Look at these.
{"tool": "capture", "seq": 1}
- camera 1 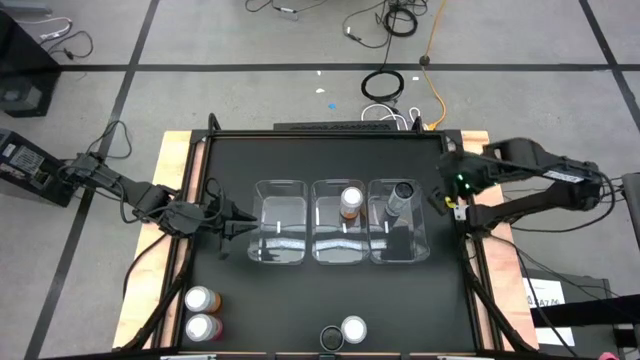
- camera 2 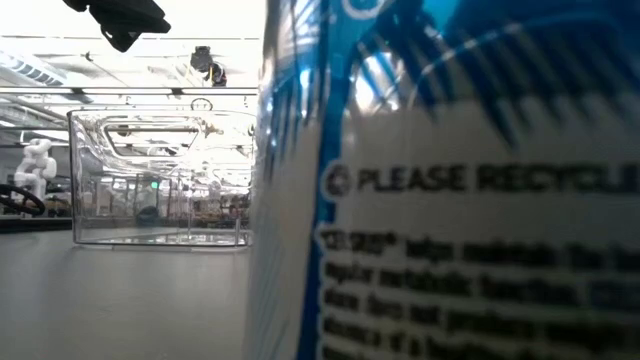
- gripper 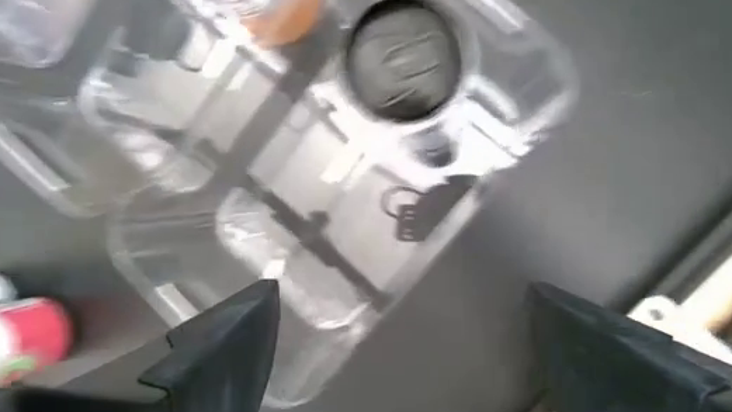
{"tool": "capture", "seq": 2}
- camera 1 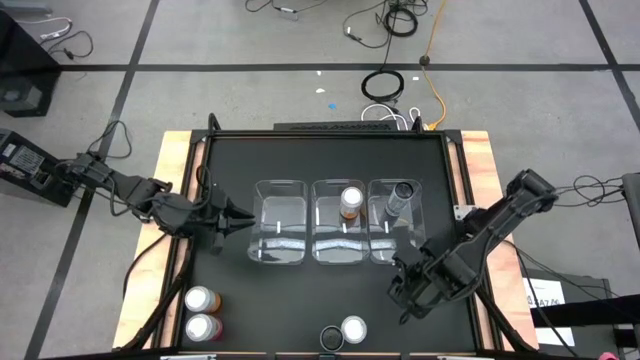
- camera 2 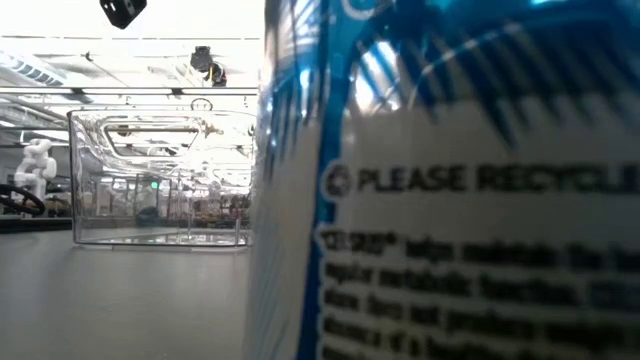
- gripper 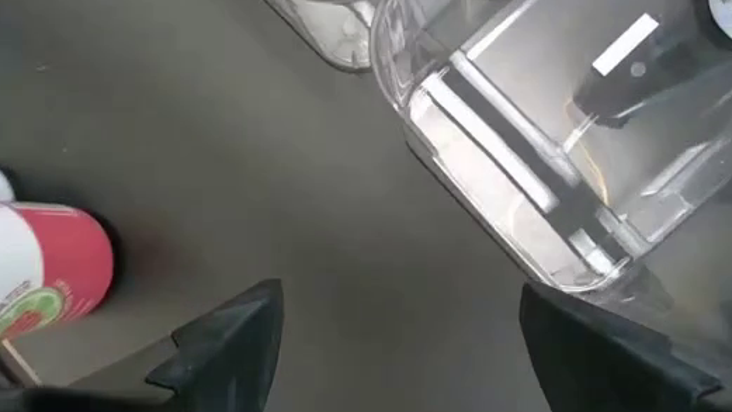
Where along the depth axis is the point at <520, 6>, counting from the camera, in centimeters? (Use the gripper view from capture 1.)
~33.3 centimetres

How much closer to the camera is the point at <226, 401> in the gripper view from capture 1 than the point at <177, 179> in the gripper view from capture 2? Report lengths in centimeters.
19.1 centimetres

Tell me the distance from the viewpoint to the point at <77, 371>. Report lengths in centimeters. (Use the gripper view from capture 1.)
~42.2 centimetres

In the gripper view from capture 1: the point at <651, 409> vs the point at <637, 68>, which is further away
the point at <637, 68>

